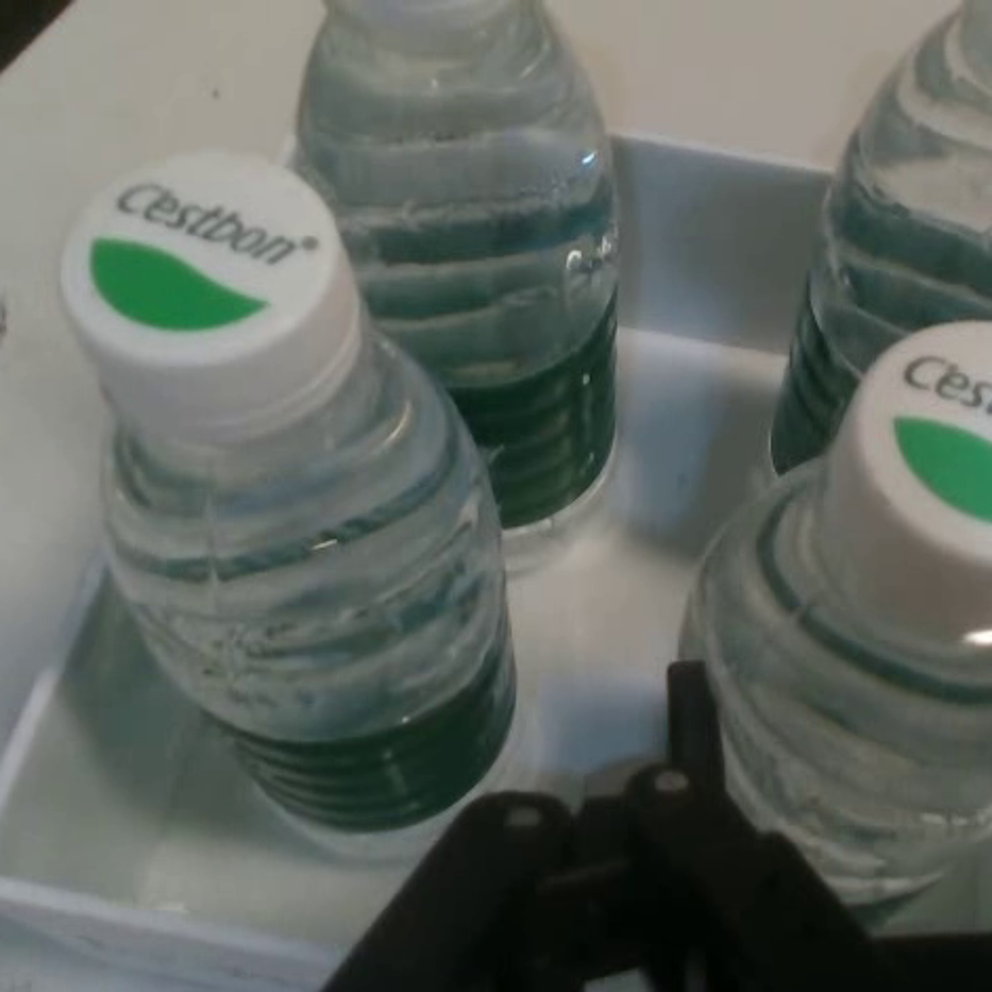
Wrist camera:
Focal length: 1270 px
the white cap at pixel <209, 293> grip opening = 3 centimeters
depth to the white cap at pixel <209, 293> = 14 centimeters
